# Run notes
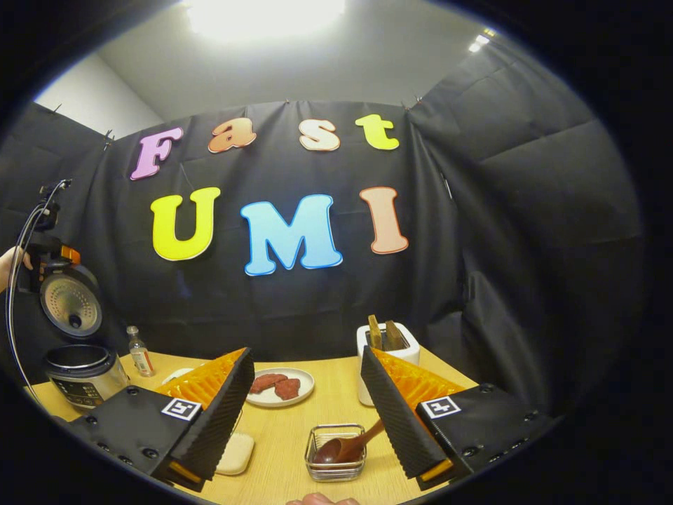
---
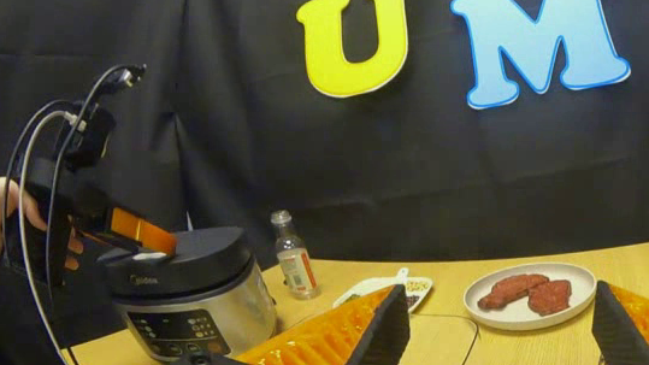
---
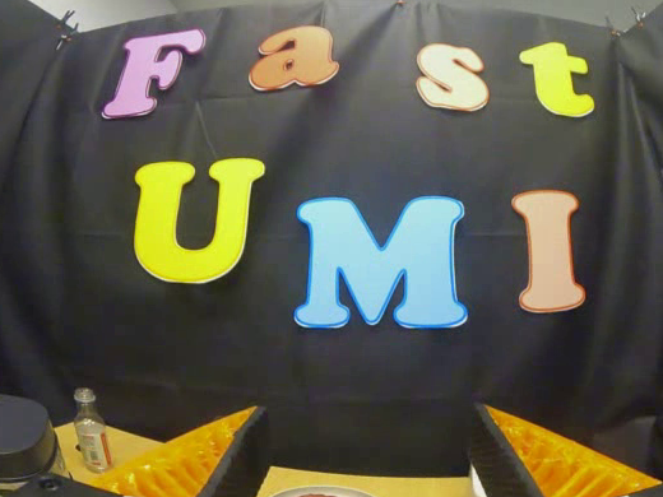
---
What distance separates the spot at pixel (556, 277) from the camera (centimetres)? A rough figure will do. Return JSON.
{"value_cm": 81}
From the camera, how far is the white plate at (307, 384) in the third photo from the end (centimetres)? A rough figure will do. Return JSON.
{"value_cm": 49}
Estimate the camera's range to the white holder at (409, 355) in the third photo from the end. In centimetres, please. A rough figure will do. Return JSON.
{"value_cm": 37}
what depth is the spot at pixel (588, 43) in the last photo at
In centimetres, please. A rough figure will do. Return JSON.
{"value_cm": 94}
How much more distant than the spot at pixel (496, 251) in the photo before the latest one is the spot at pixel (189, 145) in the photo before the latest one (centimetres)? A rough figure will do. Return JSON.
{"value_cm": 41}
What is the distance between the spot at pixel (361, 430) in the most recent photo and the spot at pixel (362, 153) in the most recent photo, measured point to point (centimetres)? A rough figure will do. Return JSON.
{"value_cm": 69}
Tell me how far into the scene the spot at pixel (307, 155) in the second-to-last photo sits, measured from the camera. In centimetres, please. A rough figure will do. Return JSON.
{"value_cm": 100}
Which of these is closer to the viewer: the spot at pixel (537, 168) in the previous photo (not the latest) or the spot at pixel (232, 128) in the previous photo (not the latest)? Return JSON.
{"value": "spot at pixel (537, 168) in the previous photo (not the latest)"}
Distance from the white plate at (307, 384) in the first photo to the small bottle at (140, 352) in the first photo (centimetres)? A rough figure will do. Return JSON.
{"value_cm": 54}
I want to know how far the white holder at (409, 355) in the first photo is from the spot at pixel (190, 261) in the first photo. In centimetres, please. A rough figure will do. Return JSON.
{"value_cm": 80}
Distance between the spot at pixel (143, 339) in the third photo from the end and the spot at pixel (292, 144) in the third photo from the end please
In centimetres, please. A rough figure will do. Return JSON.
{"value_cm": 118}
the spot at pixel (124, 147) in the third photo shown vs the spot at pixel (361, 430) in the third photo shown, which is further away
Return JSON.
{"value": "spot at pixel (124, 147) in the third photo shown"}
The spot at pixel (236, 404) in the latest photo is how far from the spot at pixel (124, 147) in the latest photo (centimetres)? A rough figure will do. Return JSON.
{"value_cm": 77}
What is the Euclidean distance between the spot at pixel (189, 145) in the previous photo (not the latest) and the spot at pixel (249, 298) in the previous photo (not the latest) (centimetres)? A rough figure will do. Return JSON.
{"value_cm": 79}
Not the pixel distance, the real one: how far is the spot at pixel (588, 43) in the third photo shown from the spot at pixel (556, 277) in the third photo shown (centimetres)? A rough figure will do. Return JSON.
{"value_cm": 87}
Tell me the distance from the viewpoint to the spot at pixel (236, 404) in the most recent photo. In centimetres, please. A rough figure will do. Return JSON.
{"value_cm": 83}
